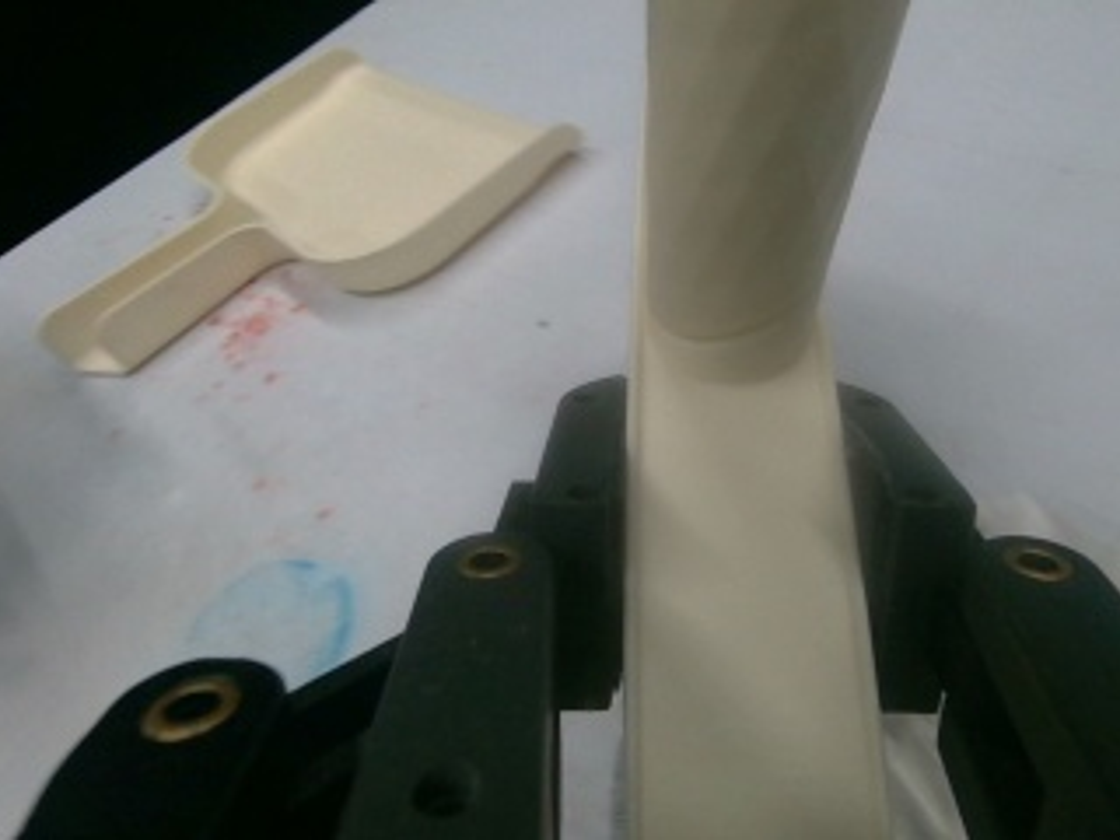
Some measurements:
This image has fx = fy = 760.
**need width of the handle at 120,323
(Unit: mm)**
30 millimetres

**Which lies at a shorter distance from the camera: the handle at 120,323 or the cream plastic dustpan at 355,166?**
The handle

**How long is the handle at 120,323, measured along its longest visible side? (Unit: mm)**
86 millimetres

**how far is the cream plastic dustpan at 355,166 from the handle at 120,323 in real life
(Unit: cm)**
11.2 centimetres

